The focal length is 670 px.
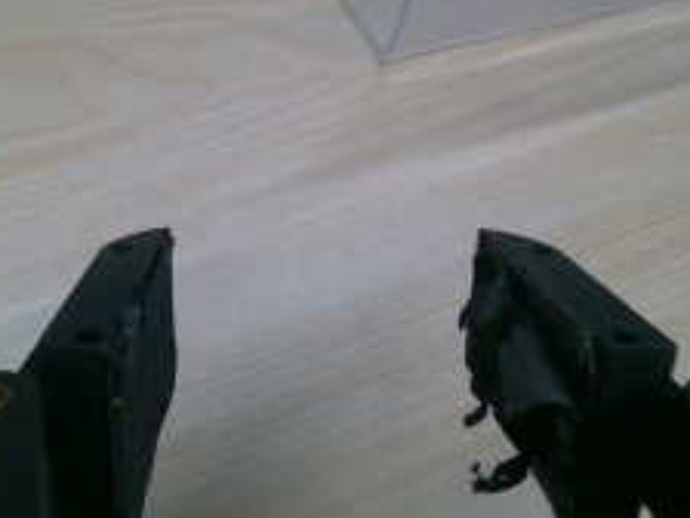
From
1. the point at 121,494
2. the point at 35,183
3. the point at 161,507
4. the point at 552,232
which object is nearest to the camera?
the point at 121,494

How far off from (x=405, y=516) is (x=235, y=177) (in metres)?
0.085

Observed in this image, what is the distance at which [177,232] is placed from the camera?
15.0 centimetres

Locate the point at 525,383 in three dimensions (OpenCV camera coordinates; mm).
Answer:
(21, 15, 83)

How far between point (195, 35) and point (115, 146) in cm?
4.4

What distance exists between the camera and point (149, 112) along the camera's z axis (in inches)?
6.50

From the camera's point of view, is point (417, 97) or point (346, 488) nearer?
point (346, 488)

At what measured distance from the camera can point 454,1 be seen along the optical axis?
0.178 meters

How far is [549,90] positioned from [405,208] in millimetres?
65

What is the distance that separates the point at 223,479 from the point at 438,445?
0.144ft

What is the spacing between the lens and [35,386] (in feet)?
0.216

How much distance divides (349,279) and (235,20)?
8.7 cm

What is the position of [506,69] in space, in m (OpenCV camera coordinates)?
(0.046, -0.055, 0.200)

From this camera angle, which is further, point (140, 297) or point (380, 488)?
point (380, 488)

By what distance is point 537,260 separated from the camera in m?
0.094

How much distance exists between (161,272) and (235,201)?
7.0 cm

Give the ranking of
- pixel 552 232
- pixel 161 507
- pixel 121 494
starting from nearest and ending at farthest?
pixel 121 494 < pixel 161 507 < pixel 552 232

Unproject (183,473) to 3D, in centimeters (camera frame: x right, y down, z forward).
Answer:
(-3.1, 4.1, 12.5)

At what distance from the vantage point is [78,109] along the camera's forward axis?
0.161m

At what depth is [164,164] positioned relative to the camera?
0.519 ft

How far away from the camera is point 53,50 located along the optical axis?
169 mm

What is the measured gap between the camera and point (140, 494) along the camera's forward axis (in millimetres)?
79

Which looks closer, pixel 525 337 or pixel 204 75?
pixel 525 337
